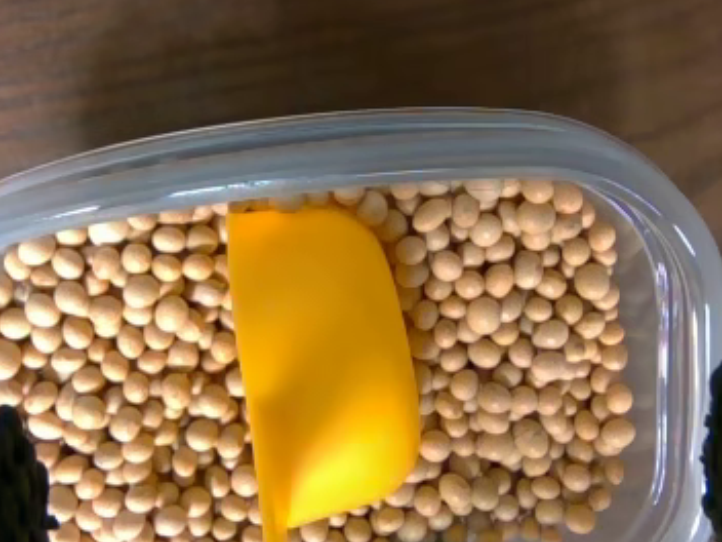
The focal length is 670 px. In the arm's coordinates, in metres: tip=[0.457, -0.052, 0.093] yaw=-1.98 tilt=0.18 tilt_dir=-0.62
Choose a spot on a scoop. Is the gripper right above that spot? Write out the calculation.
Scoop: at (318, 315)
Spot straight below the gripper: (343, 348)
Gap right in the picture ≈ -0.005 m
Gap up in the picture ≈ 0.007 m
Picture right, in the arm's axes = (cos(yaw), sin(yaw)) = (cos(-1.98), sin(-1.98)) = (-0.398, -0.917)
Picture up, in the arm's axes = (-sin(yaw), cos(yaw)) = (0.917, -0.398)
Move = gap right · picture right + gap up · picture up = -0.005 · (-0.398, -0.917) + 0.007 · (0.917, -0.398) = (0.008, 0.002) m
Target = tip + move = (0.457, -0.052) + (0.008, 0.002) = (0.465, -0.050) m
Distance to move = √(0.008² + 0.002²) = 0.008 m
Lined up (within 0.02 m)? 0.008 < 0.02, so yes
